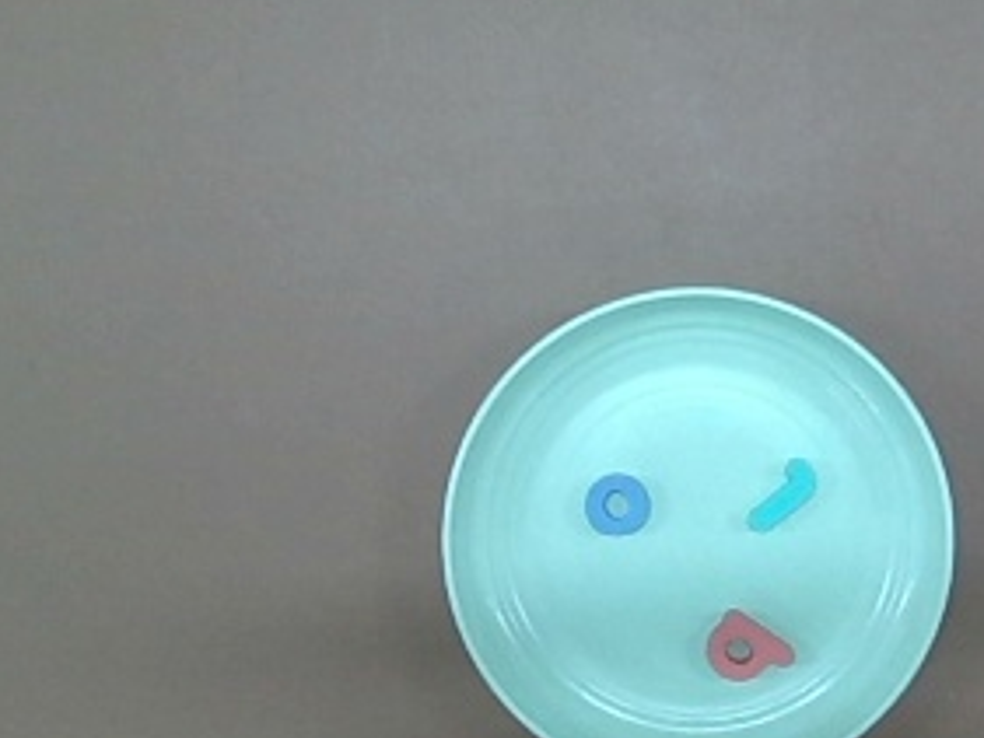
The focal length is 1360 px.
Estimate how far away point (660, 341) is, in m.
0.535
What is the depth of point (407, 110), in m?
0.537
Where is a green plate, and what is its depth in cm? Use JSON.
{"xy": [698, 501], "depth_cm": 54.3}
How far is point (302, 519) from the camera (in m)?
0.547
